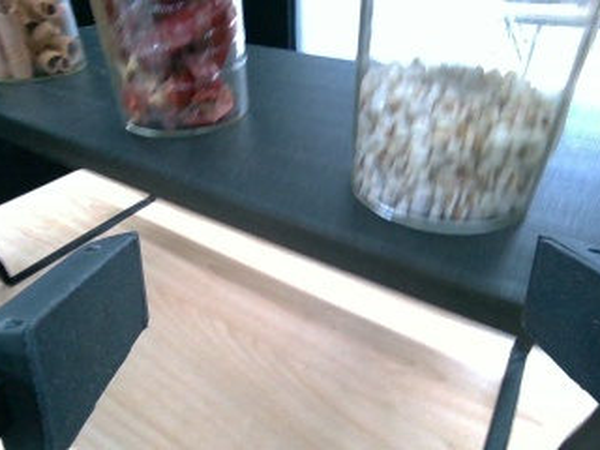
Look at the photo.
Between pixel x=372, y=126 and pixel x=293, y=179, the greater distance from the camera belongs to pixel x=293, y=179.
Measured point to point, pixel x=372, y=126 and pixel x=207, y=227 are 33.7 centimeters apart.
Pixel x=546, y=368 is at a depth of 30.3 centimeters.
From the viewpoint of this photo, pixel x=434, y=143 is 13.6 centimeters away.
